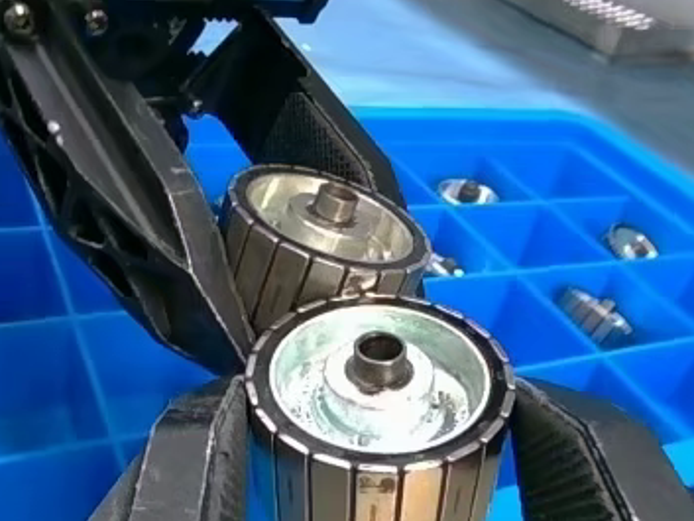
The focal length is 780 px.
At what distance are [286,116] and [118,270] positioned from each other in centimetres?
5.9

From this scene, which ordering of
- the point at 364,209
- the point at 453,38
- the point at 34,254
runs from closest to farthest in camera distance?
the point at 364,209
the point at 34,254
the point at 453,38

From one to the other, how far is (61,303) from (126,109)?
143 millimetres

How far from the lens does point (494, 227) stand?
0.346m

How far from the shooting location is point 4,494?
176mm

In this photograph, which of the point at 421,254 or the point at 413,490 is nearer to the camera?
the point at 413,490

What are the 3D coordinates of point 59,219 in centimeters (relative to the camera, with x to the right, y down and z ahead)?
(-4.9, -0.7, 13.0)

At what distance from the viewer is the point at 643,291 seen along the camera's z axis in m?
0.317

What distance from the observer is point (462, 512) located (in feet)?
0.312

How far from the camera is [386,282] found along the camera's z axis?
0.408 ft

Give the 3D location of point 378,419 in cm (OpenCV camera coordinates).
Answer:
(0.4, 2.0, 9.6)

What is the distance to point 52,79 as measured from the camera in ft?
0.431

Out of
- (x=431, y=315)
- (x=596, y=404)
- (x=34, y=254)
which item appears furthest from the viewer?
(x=34, y=254)

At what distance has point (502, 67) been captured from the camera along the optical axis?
713mm

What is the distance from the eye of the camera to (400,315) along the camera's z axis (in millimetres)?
115

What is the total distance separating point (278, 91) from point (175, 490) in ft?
0.386

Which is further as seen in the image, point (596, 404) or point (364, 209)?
point (364, 209)

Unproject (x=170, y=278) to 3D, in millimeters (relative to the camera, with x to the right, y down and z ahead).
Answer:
(-27, 3, 118)

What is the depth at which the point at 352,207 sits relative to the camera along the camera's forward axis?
5.35 inches

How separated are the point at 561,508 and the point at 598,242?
1.021ft

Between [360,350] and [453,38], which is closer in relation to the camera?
[360,350]

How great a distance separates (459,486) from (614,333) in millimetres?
225
